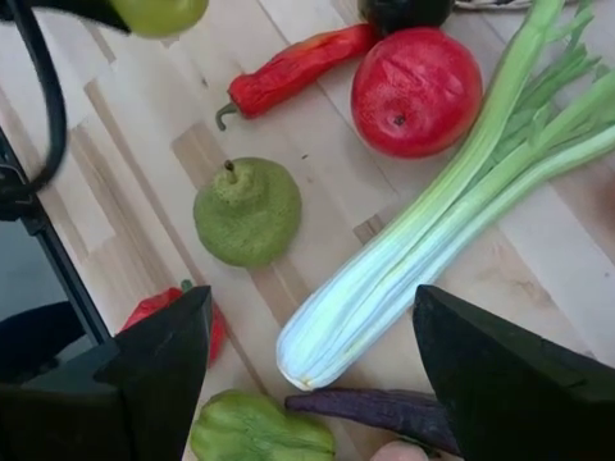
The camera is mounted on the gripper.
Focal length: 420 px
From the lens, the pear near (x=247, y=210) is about 26.5 cm away.
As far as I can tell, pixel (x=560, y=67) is 29.0 cm from the camera.
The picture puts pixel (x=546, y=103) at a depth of 29.2 cm.
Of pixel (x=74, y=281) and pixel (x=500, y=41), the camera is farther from pixel (x=74, y=281).
